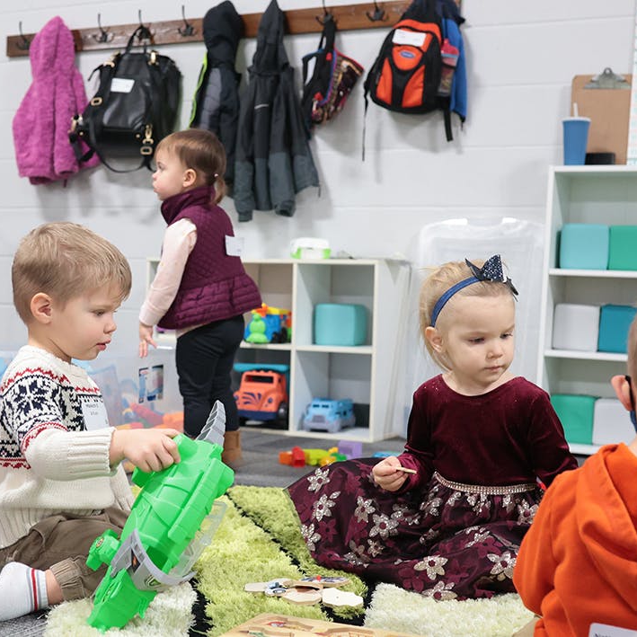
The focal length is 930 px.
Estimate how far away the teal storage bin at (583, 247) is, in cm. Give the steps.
Edges: (558, 246), (609, 246)
Real span: about 18.8 cm
Span in the image = 609 - 558 = 51 px
Distance = focal length * real span / span in the image = 930 * 18.8 / 51 = 342.8 cm
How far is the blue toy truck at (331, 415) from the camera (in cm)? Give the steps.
Edges: (302, 416), (355, 417)
Real span: about 21.8 cm
Span in the image = sqrt((355 - 302)^2 + (417 - 416)^2) = 53 px
Distance = focal length * real span / span in the image = 930 * 21.8 / 53 = 382.5 cm
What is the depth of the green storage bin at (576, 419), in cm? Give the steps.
Edges: (574, 394), (574, 444)
Real span: about 18.8 cm
Span in the image = 444 - 394 = 50 px
Distance = focal length * real span / span in the image = 930 * 18.8 / 50 = 349.7 cm
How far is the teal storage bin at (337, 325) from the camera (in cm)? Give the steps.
Edges: (313, 324), (368, 324)
Real span: about 23.2 cm
Span in the image = 368 - 313 = 55 px
Distance = focal length * real span / span in the image = 930 * 23.2 / 55 = 392.3 cm
